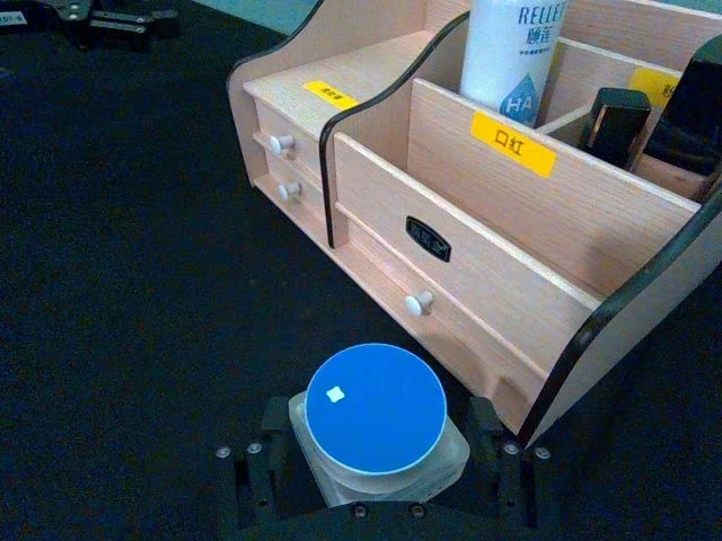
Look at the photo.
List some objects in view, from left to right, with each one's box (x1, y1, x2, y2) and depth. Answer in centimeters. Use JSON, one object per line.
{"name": "wooden storage box", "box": [229, 0, 722, 445], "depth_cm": 16.6}
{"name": "white bottle", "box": [461, 0, 570, 126], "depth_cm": 20.8}

